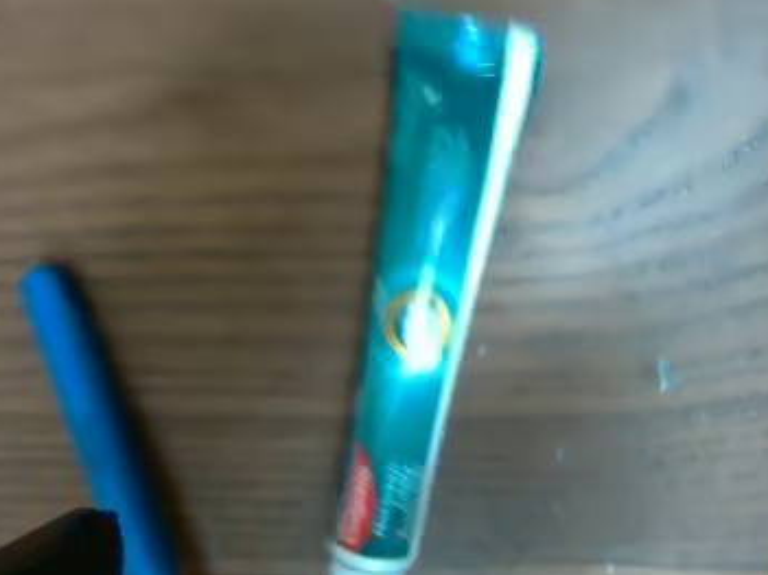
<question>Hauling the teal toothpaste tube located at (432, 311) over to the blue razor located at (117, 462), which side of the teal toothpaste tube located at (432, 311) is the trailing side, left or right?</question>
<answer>right</answer>
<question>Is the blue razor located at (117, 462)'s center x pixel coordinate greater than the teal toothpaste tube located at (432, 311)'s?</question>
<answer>no</answer>
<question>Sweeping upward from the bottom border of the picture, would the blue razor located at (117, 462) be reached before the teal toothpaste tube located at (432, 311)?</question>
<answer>yes</answer>
